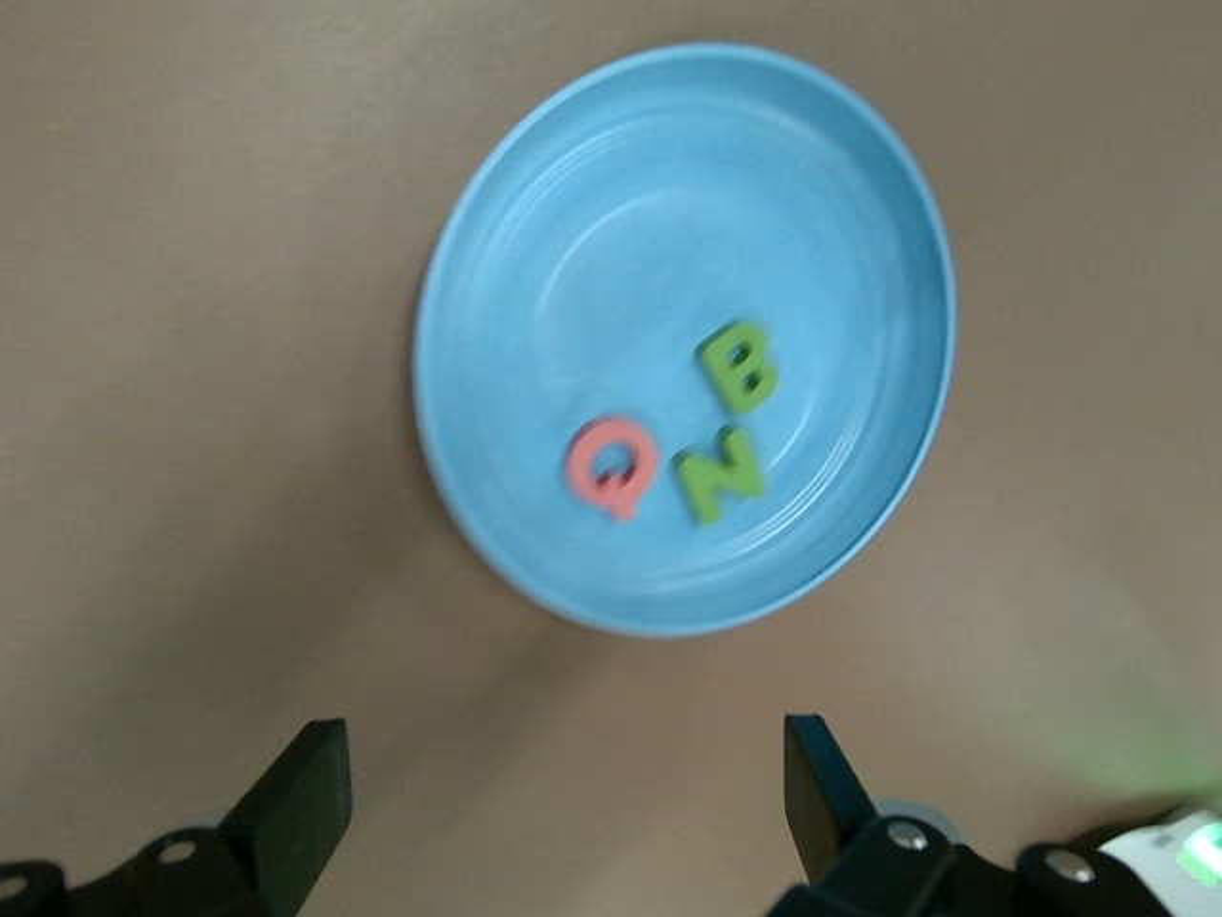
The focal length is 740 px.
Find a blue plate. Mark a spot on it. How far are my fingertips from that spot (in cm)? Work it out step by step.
Where the fingertips would meet: pixel (566, 730), depth ~ 16.4 cm
Blue plate: pixel (575, 230), depth ~ 24.4 cm
Ahead = object depth - fingertip depth = 24.4 - 16.4 = 8.0 cm
Right of the fingertips ~ -0.2 cm
Down from the fingertips ~ -13.6 cm
Distance = sqrt(ahead**2 + right**2 + down**2) = sqrt(8.0**2 + (-0.2)**2 + (-13.6)**2) = 15.8 cm
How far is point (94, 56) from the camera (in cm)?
19.5
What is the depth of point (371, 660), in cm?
26.5
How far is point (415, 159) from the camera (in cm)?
22.7
